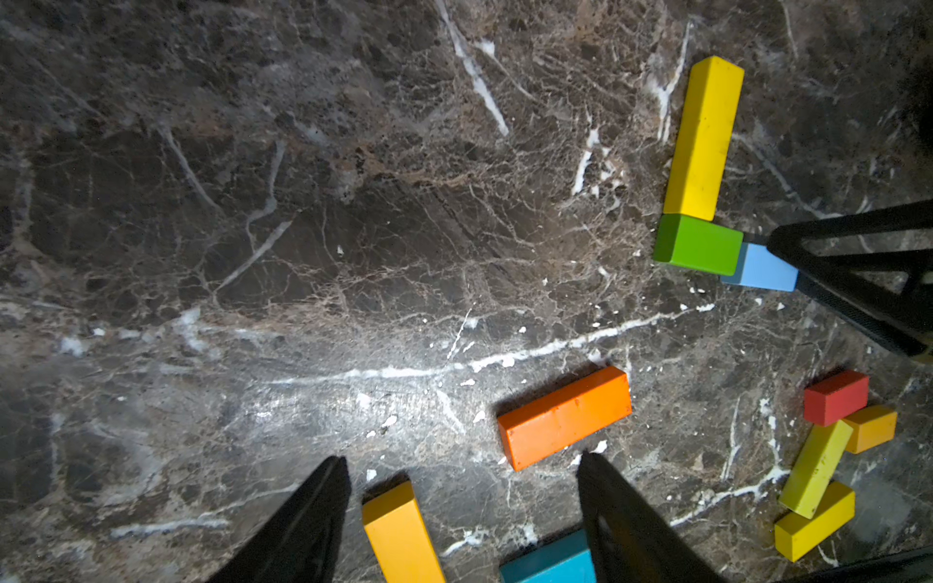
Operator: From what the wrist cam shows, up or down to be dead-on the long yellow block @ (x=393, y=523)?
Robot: down
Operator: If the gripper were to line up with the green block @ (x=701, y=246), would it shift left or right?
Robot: right
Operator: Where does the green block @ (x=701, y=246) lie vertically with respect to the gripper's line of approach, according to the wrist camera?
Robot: up 0.012 metres
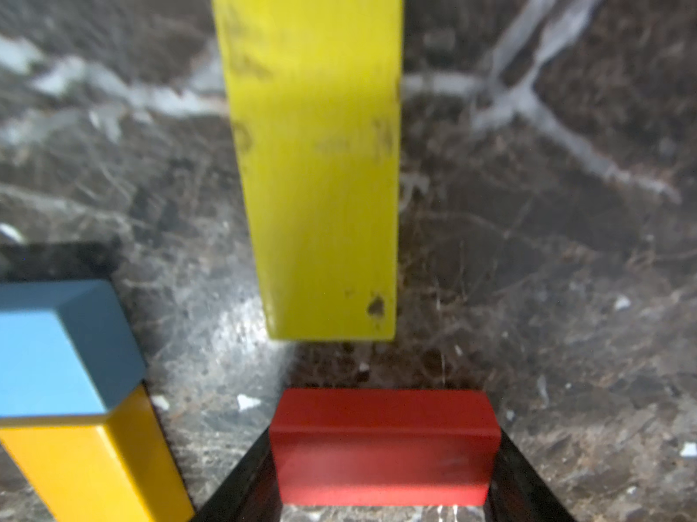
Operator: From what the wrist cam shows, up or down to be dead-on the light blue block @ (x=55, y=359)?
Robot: up
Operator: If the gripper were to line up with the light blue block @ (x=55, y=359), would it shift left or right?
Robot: left
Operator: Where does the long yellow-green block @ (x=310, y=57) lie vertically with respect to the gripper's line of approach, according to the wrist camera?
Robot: up 0.095 metres
